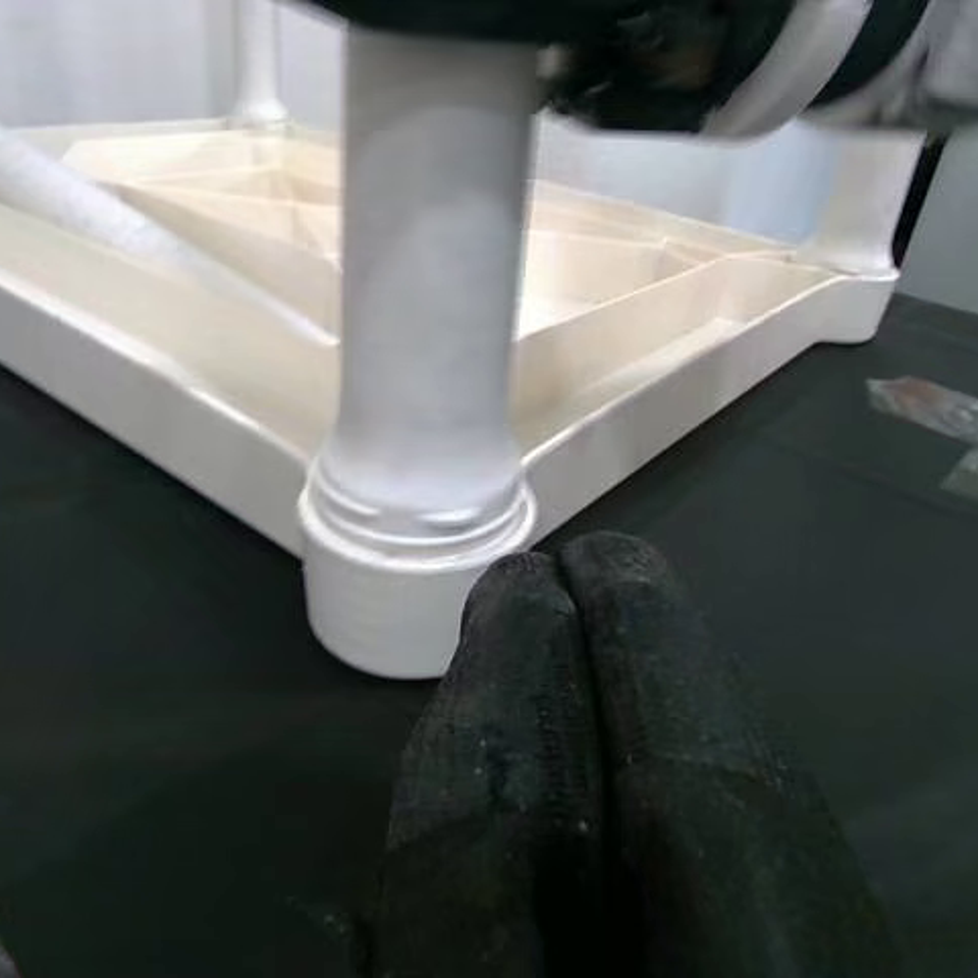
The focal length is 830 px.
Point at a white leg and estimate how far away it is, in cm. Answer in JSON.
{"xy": [414, 500], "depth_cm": 16.1}
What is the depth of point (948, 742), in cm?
18.9
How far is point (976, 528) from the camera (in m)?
0.287
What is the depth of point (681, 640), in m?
0.072
